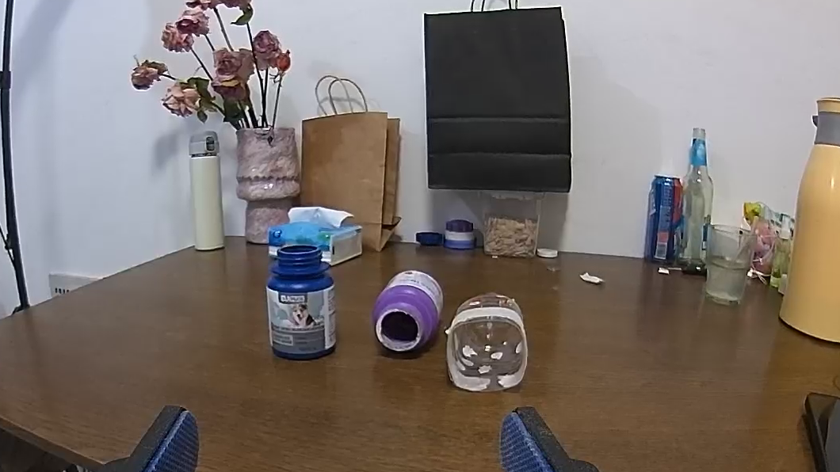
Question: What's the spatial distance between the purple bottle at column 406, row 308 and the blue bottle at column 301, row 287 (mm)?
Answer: ~96 mm

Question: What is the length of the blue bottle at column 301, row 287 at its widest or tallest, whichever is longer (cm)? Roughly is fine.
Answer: ~10 cm

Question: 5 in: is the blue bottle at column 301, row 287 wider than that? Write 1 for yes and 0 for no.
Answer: 0

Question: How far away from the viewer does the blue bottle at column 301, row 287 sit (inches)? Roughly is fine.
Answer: ~17 in

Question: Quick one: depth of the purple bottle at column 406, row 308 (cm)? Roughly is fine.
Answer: ~43 cm

